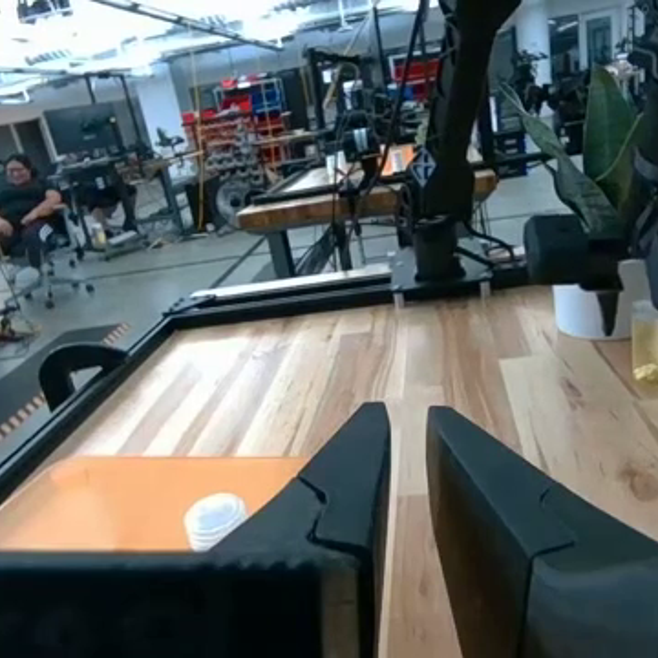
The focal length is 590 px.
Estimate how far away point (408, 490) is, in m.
0.412
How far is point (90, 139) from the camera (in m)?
4.932
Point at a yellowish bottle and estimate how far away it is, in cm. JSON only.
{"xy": [644, 322], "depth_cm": 46.2}
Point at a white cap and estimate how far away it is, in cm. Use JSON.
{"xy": [218, 512], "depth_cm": 31.5}
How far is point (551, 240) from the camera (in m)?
0.433
